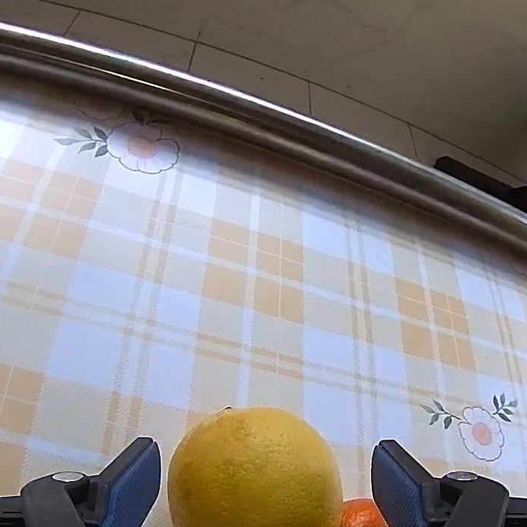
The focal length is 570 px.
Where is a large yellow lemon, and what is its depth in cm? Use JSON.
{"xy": [255, 479], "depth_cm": 15.4}
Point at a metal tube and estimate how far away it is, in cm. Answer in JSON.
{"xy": [258, 122], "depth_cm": 30.3}
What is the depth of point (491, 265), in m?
0.352
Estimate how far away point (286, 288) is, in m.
0.269
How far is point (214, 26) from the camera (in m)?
1.204
